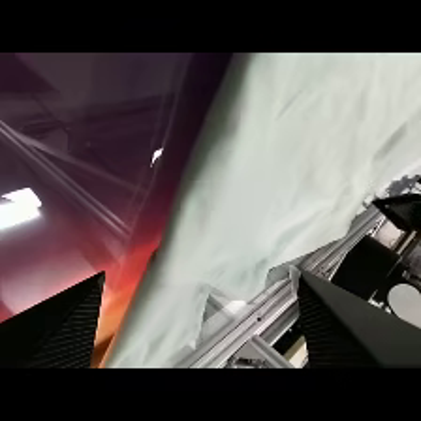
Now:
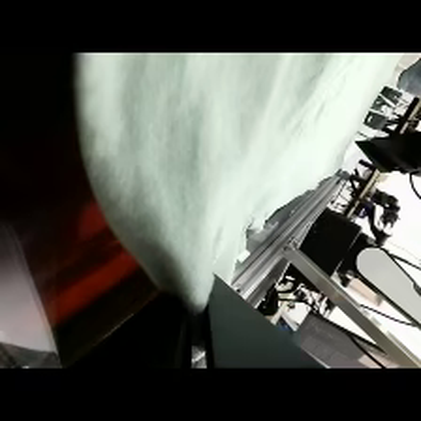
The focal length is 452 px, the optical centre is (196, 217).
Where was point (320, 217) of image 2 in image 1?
[357, 245]
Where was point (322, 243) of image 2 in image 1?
[358, 271]
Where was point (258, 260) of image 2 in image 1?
[281, 291]
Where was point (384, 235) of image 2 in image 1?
out of view
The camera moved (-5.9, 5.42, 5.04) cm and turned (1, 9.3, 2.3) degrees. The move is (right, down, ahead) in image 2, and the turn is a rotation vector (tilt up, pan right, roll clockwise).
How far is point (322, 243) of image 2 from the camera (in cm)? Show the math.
Same point in image 1: (358, 271)
Lens distortion: small
Corrected for the turn = (358, 271) rotated by (-1, -9.3, -2.3) degrees = (281, 272)
Parallax in x = 281 - 322 = -41 px
Pixels from centre = 281 - 196 = 85 px
Depth = (focal length * move right - pixels from centre * move ahead) / parallax = (452 * (-5.9) - 85 * 5.04) / (-41) = (-2666.8 - 428.4) / (-41) = -3095.2 / (-41) = 75.5 cm
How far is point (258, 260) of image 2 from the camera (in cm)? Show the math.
Same point in image 1: (281, 291)
Lens distortion: small
Corrected for the turn = (281, 291) rotated by (-1, -9.3, -2.3) degrees = (210, 296)
Parallax in x = 210 - 258 = -48 px
Pixels from centre = 210 - 196 = 14 px
Depth = (focal length * move right - pixels from centre * move ahead) / parallax = (452 * (-5.9) - 14 * 5.04) / (-48) = (-2666.8 - 70.56) / (-48) = -2737.36 / (-48) = 57.0 cm
